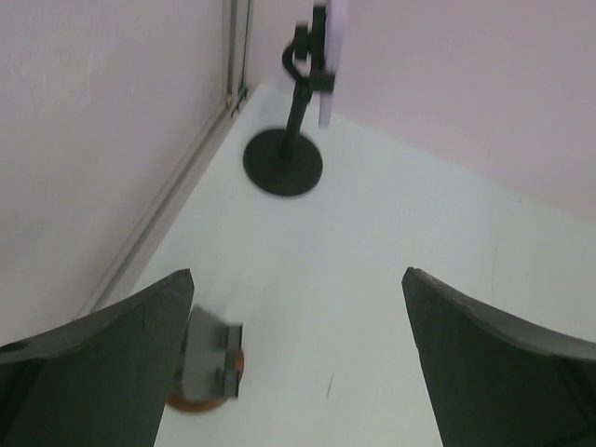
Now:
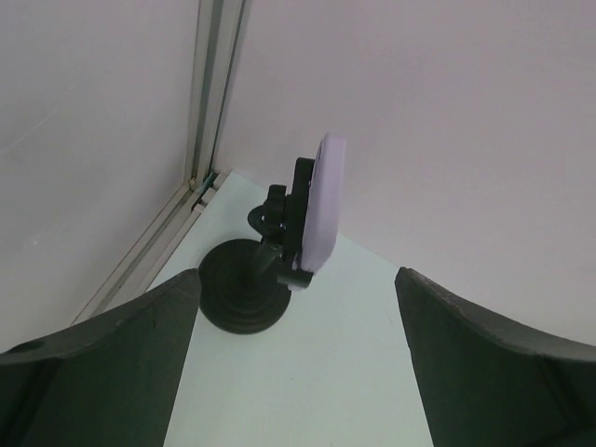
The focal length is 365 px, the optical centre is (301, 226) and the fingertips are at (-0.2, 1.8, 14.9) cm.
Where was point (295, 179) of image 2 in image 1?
[313, 19]
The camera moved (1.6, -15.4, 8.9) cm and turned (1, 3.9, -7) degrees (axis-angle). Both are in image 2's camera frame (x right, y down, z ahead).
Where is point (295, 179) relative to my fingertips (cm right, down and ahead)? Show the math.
Match in image 1: (313, 19)
Lens distortion: small
Without the rotation = (313, 19) rotated by (-1, -3.9, 7) degrees = (313, 29)
Shift in y = 29 - 179 = -150 px
Pixels from centre = 29 - 226 = -197 px
Depth = (focal length × move down - pixels from centre × move ahead) / shift = (365 × (-15.4) - (-197) × 8.9) / (-150) = (-5621 - (-1753.3)) / (-150) = -3867.7 / (-150) = 25.8 cm
Right of the camera = (x - centre x) × depth / focal length = (295 - 301) × 25.8 / 365 = -0.4 cm
Down from the camera = (y - centre y) × depth / focal length = (179 - 226) × 25.8 / 365 = -3.3 cm
From the fingertips = (right, down, depth) - fingertips = (-0.4, -3.3, 25.8) - (-0.2, 1.8, 14.9) = (-0.2, -5.1, 10.9) cm
Is that point where the fingertips would close? no
